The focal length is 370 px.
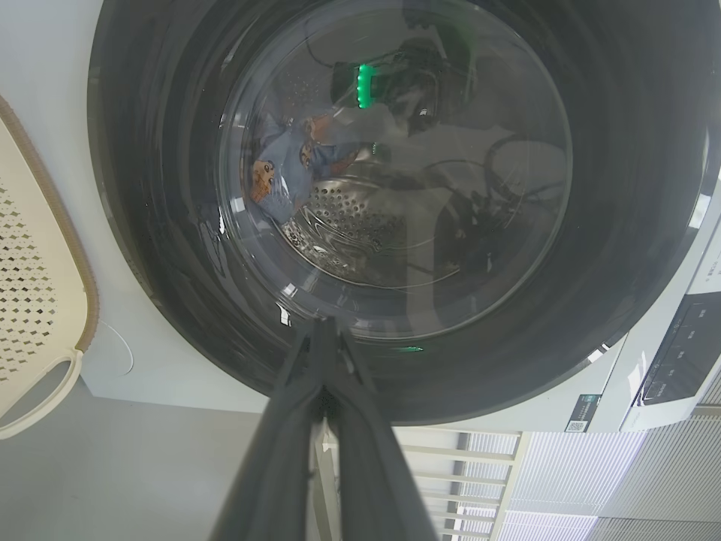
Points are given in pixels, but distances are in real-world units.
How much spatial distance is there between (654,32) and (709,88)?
49 mm

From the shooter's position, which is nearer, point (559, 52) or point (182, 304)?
point (559, 52)

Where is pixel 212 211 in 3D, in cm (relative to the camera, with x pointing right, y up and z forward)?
(-13.4, 5.3, 32.0)

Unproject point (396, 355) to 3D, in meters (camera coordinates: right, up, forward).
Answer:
(0.034, -0.084, 0.365)

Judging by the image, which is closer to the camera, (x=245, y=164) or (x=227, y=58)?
(x=227, y=58)

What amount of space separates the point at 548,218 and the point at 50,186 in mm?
452

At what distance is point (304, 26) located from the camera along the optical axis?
26.6cm

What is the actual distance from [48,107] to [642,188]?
0.483 m

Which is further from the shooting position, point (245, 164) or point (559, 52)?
point (245, 164)

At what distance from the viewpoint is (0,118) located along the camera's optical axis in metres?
0.278

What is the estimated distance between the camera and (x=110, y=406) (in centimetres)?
54.8

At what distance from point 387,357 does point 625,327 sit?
202 millimetres

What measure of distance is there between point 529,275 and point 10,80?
48.1cm

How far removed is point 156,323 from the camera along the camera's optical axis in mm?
406

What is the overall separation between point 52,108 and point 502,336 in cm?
44.8

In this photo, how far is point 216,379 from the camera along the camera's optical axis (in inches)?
17.44

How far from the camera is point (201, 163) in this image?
0.296 m

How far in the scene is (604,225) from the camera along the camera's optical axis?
0.951ft

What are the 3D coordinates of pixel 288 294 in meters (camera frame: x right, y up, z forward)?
(-0.074, -0.025, 0.375)

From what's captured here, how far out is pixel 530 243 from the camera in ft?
1.064

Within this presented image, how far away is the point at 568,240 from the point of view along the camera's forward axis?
1.000ft
